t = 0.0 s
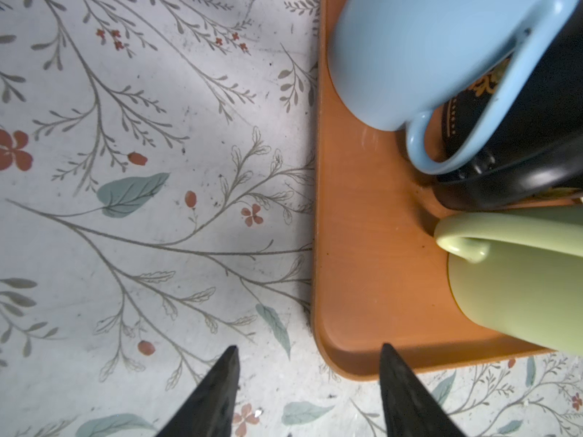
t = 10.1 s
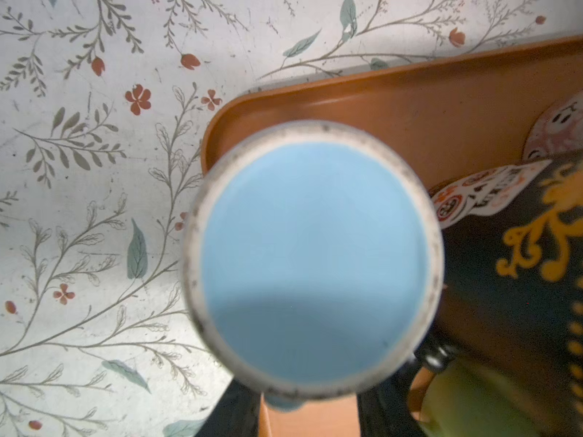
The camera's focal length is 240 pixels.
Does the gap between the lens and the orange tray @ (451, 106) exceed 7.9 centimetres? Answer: Yes.
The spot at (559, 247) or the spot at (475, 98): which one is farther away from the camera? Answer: The spot at (475, 98).
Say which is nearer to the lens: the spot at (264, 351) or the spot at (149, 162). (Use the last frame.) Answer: The spot at (264, 351).
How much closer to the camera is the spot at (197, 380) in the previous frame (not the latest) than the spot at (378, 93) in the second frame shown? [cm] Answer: 2.2 centimetres.
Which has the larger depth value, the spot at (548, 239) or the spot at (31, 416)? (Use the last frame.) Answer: The spot at (31, 416).
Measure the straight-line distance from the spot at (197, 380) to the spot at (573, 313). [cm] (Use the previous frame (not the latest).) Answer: 17.8 centimetres.
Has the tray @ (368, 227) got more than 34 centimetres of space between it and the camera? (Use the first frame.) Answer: No.
